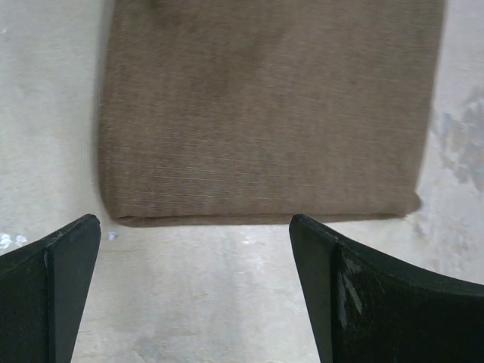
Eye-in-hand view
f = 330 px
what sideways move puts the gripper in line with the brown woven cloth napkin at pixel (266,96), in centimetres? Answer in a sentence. With respect to the gripper tips, the lateral displacement of the brown woven cloth napkin at pixel (266,96) is 4.6 cm to the right.
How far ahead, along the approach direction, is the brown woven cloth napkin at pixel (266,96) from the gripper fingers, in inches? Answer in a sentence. The forward distance from the fingertips along the gripper's pointing direction to the brown woven cloth napkin at pixel (266,96) is 3.9 in.
